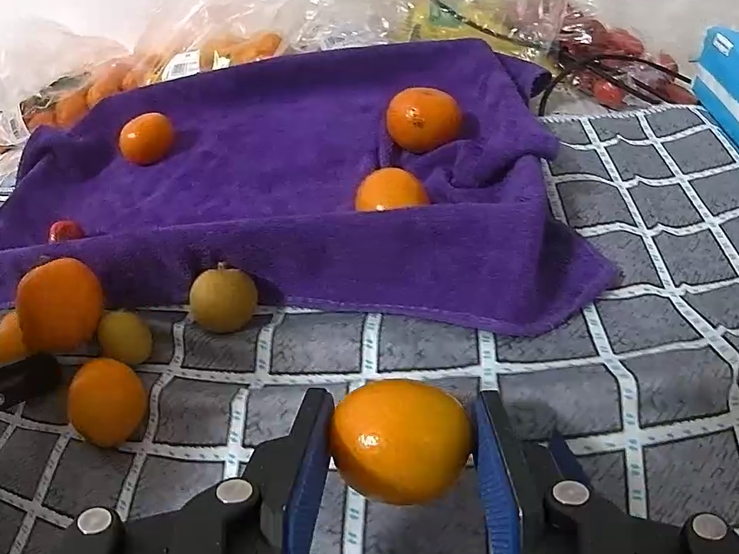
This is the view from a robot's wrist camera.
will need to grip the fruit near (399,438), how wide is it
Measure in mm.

roughly 31 mm

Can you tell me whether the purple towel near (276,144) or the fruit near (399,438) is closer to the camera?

the fruit

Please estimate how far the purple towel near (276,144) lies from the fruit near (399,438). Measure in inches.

roughly 9.5 in

